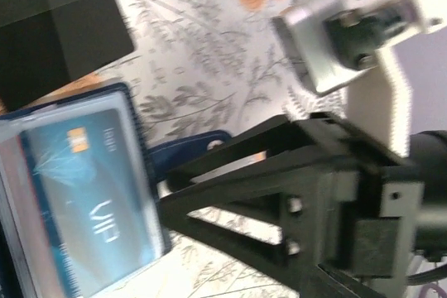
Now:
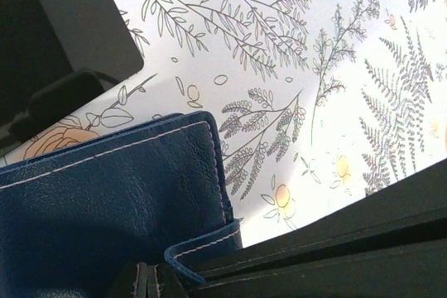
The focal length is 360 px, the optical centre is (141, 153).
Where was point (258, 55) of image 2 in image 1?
[207, 62]
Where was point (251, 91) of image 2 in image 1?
[198, 83]
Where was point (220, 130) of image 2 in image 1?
[174, 100]
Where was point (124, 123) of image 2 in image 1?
[116, 78]
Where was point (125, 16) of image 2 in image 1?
[127, 19]
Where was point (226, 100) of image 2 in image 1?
[180, 83]
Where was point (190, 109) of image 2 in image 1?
[157, 82]
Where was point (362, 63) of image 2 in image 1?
[285, 88]
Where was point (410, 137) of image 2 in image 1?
hidden
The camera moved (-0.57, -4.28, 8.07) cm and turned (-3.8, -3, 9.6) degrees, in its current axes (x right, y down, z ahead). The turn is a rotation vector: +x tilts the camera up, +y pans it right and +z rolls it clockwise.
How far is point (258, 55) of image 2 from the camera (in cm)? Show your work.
In image 1: (207, 62)
Lens distortion: small
With the camera's turn undone = (207, 62) rotated by (3.8, 3, -9.6) degrees = (209, 23)
Shift in x = 209 - 258 = -49 px
Pixels from centre = 209 - 141 = 68 px
Depth = (focal length × move right - pixels from centre × move ahead) / shift = (360 × (-0.57) - 68 × 8.07) / (-49) = (-205.2 - 548.76) / (-49) = -753.96 / (-49) = 15.4 cm
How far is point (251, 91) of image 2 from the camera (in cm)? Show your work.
In image 1: (198, 83)
Lens distortion: small
With the camera's turn undone = (198, 83) rotated by (3.8, 3, -9.6) degrees = (204, 47)
Shift in x = 204 - 251 = -47 px
Pixels from centre = 204 - 141 = 63 px
Depth = (focal length × move right - pixels from centre × move ahead) / shift = (360 × (-0.57) - 63 × 8.07) / (-47) = (-205.2 - 508.41) / (-47) = -713.61 / (-47) = 15.2 cm
